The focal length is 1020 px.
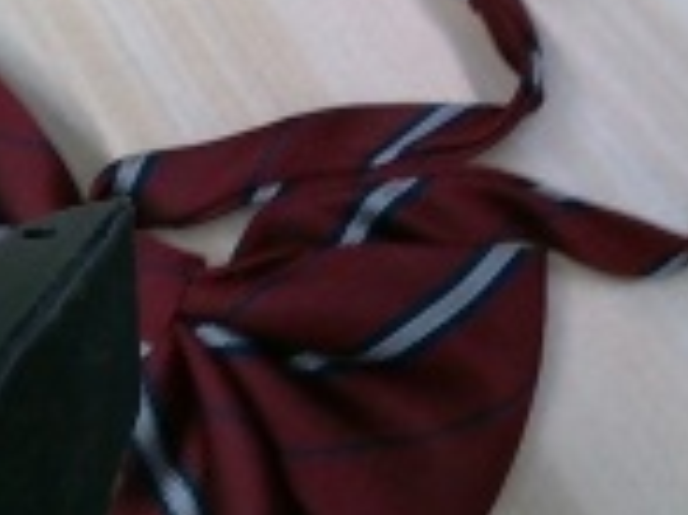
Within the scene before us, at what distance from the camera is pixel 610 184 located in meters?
0.18

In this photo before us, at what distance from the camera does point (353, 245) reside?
163 millimetres

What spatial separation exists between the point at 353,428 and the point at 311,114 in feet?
0.17

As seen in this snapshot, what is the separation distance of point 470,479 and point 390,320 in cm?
2.9

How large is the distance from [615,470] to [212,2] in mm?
109

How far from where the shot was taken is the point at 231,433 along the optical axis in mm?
159

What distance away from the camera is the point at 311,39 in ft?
0.61

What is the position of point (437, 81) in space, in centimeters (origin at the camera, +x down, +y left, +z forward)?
(-3.2, -1.7, 18.3)

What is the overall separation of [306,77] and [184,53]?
0.075ft

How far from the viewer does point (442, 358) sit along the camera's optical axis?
0.16 m

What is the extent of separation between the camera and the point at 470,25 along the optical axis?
0.18 meters

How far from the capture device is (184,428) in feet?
0.54

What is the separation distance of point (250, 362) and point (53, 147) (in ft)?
0.15

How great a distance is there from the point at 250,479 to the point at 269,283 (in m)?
0.03

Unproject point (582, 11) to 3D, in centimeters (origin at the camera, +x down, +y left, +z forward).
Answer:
(-4.6, -4.4, 18.4)

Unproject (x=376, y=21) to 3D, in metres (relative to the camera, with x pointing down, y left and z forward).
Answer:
(-0.044, -0.006, 0.185)

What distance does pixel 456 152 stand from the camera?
17.4cm

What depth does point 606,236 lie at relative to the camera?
167mm
